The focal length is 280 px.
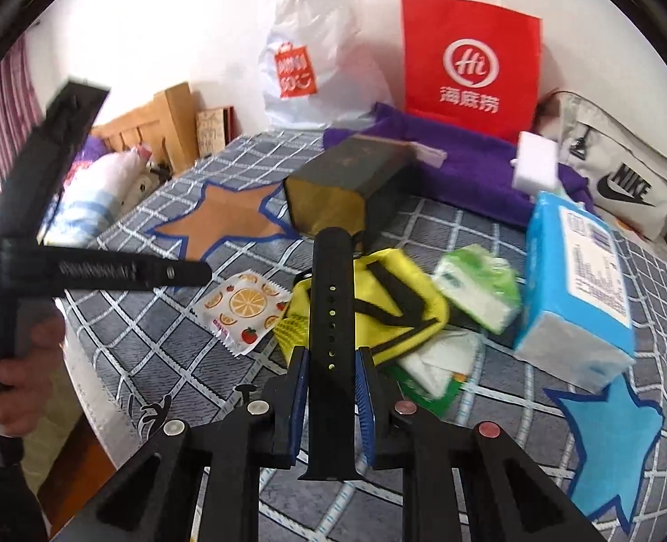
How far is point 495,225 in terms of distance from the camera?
25.4 cm

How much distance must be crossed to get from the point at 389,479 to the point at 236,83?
3.002 ft

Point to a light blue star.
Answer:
(613, 441)

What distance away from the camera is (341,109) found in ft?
1.354

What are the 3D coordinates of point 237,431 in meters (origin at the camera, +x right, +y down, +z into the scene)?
(-0.026, 0.044, 0.063)

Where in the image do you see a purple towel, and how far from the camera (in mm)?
(460, 158), 363 mm

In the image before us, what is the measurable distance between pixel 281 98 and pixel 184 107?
534mm

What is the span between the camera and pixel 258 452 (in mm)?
61

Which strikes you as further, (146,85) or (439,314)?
(146,85)

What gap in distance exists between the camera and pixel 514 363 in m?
0.152

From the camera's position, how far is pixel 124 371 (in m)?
0.161

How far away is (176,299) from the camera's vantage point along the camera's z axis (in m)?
0.212

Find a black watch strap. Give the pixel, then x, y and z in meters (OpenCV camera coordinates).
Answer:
(332, 293), at (-0.001, 0.011, 0.133)

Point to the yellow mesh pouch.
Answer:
(397, 302)

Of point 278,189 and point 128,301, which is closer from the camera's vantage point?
point 128,301

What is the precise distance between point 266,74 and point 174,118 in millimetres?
491

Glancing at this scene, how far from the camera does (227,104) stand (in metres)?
0.716

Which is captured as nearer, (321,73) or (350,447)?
(350,447)

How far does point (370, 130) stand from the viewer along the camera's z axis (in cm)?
36.6

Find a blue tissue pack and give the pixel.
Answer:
(577,284)

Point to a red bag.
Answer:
[469, 64]

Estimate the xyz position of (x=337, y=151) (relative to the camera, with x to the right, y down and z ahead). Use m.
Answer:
(0.004, -0.114, 0.247)

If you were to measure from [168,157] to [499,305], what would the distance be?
3.834ft
